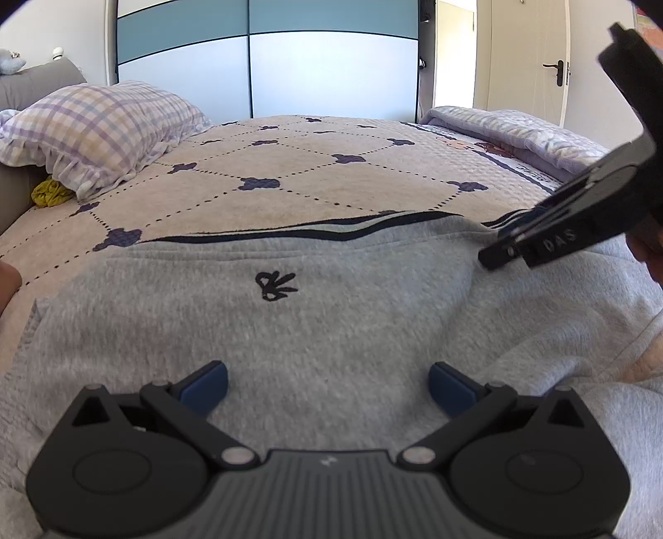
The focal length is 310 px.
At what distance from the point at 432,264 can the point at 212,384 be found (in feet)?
0.516

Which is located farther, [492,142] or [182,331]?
[492,142]

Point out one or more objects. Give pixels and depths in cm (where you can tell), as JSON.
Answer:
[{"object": "grey sweatshirt", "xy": [314, 324], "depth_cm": 16.2}, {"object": "yellow cloth", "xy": [49, 194]}, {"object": "beige quilt", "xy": [331, 182], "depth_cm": 41.4}, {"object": "folded lilac blanket", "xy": [509, 132], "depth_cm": 63.2}, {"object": "checked pillow", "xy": [95, 128], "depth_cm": 41.3}]

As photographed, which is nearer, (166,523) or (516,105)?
(166,523)

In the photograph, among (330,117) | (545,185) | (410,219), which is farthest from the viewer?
(330,117)

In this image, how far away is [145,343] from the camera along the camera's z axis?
5.47 inches

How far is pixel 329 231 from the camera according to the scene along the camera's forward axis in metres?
0.228

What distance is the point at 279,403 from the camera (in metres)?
0.128

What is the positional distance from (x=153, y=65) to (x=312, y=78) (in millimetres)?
846

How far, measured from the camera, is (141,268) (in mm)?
163

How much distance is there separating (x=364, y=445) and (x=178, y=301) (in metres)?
0.121

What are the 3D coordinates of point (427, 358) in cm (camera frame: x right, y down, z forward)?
(4.9, 3.3, 14.5)

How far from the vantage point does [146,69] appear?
42.28 inches

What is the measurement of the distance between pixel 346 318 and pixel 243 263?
7.5cm

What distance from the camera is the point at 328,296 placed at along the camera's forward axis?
0.179 m

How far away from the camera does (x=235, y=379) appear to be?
0.136 metres

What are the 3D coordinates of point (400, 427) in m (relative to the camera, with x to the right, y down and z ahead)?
(0.031, 0.058, 0.120)

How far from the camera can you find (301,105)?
53.19 inches
